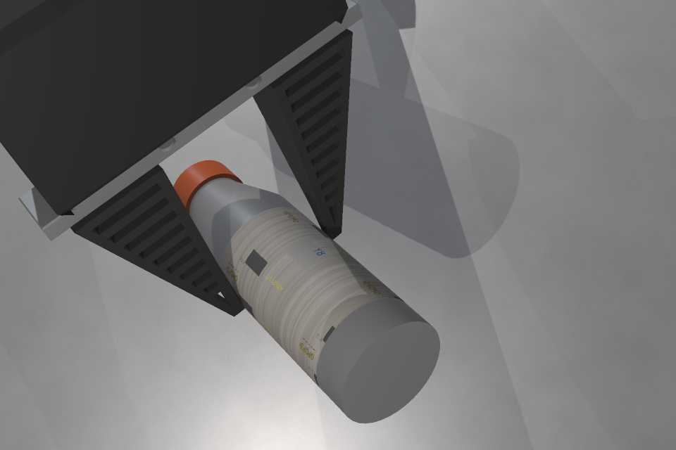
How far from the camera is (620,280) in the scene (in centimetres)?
58.4

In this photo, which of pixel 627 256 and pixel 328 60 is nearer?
pixel 328 60

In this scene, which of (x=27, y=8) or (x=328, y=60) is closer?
(x=27, y=8)

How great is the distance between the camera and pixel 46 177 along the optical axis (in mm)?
271

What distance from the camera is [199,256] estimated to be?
33.1 cm

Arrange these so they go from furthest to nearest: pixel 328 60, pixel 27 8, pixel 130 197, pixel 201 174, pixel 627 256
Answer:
pixel 627 256
pixel 201 174
pixel 328 60
pixel 130 197
pixel 27 8

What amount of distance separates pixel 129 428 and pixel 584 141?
334 mm

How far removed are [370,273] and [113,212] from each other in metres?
0.10

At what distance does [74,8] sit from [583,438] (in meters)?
0.43

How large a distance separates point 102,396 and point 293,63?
13.21 inches

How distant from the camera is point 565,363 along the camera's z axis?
0.58m

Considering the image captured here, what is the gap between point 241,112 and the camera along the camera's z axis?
60.2cm

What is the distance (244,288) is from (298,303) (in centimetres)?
3.2

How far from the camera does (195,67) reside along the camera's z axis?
28.2 cm

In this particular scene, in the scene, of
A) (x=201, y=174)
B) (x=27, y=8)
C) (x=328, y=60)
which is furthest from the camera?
(x=201, y=174)

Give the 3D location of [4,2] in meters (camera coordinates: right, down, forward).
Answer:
(-0.090, -0.060, 0.255)

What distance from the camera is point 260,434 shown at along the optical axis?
0.57 metres

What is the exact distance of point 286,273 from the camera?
1.123 feet

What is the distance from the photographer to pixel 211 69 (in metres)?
0.29

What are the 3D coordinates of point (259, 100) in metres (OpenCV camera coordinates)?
(-0.027, -0.043, 0.330)

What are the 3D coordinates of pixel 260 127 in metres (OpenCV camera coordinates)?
(-0.049, -0.062, 0.600)

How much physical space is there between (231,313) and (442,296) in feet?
0.81
